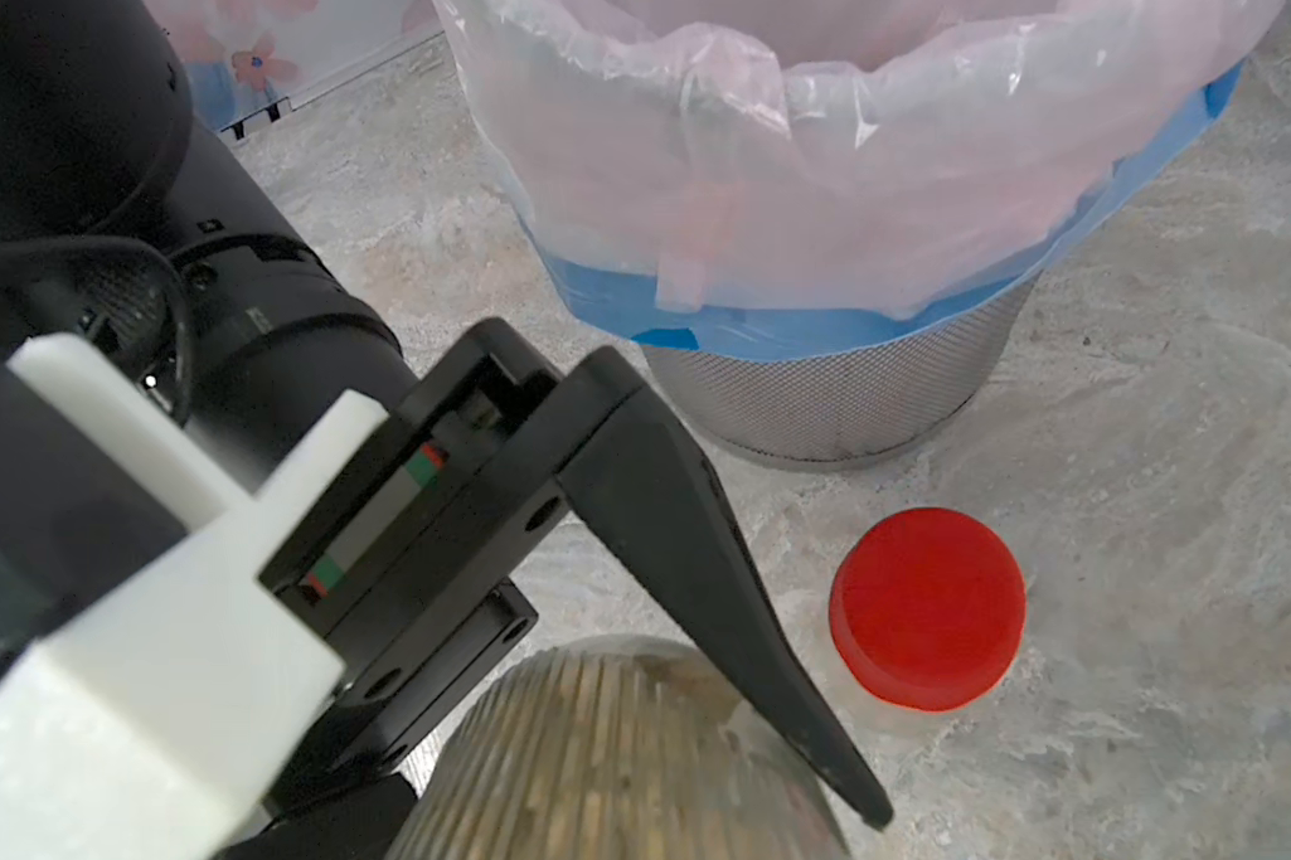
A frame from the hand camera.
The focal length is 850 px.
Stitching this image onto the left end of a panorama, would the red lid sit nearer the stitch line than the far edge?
yes
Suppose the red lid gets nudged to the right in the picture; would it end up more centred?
no
